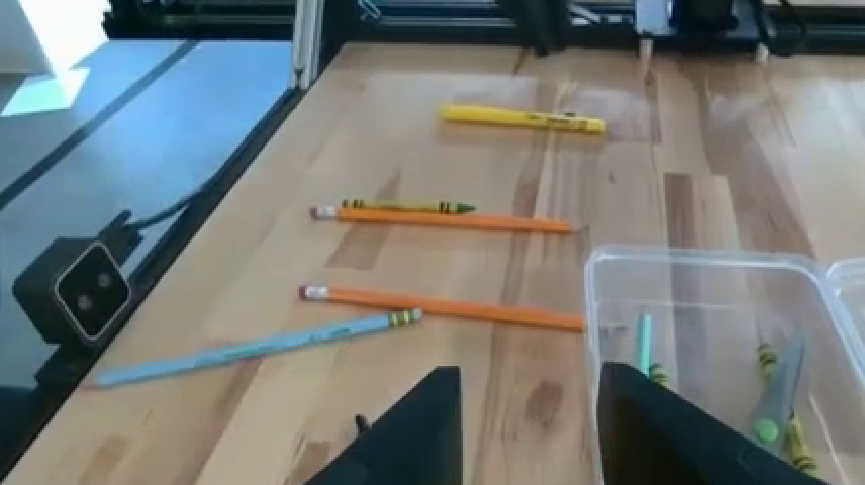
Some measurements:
If a robot correctly reported which side of the teal pencil at <328, 334> the green-handled scissors at <769, 425> is on, what did it report, right or left?
A) right
B) left
A)
To set a block down between the teal pencil at <328, 334> and the green-handled scissors at <769, 425> in the image, which side of the teal pencil at <328, 334> should it go on, left or right?
A) right
B) left
A)
Counting pixel rows from the top of the image, which of the green-handled scissors at <769, 425> or the teal pencil at <328, 334> has the lower row index?
A) the green-handled scissors
B) the teal pencil
B)
